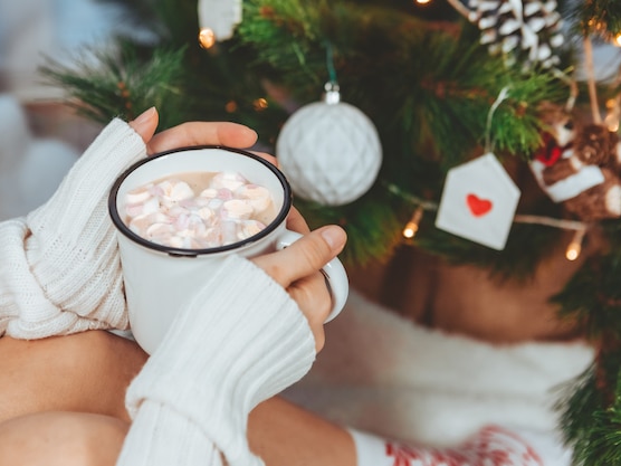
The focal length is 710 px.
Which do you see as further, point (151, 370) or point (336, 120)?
point (336, 120)

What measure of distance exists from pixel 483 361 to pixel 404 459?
26 centimetres

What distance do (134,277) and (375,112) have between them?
52 cm

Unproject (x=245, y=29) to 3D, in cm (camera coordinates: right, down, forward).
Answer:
(-7, -23, 80)

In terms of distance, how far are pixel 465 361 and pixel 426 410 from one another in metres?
0.11

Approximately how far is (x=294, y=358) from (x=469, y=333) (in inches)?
24.8

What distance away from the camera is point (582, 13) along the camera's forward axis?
67cm

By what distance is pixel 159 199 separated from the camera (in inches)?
20.3

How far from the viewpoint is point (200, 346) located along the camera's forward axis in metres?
0.47

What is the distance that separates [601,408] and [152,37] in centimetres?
104

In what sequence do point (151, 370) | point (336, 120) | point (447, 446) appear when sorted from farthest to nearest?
point (447, 446)
point (336, 120)
point (151, 370)

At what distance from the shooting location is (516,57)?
0.78 m

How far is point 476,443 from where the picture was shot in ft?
3.03

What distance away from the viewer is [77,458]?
503 mm

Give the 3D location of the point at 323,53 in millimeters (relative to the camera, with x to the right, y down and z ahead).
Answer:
(15, -212, 835)

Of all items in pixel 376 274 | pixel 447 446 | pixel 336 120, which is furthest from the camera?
pixel 376 274

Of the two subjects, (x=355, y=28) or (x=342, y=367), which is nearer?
(x=355, y=28)

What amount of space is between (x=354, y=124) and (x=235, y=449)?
420 mm

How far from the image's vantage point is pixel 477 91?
0.77 m

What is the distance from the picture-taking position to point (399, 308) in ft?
3.64

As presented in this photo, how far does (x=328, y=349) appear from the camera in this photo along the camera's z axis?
1.06m

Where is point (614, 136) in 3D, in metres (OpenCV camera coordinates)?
(0.32, -0.10, 0.76)

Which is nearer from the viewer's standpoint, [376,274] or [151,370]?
[151,370]
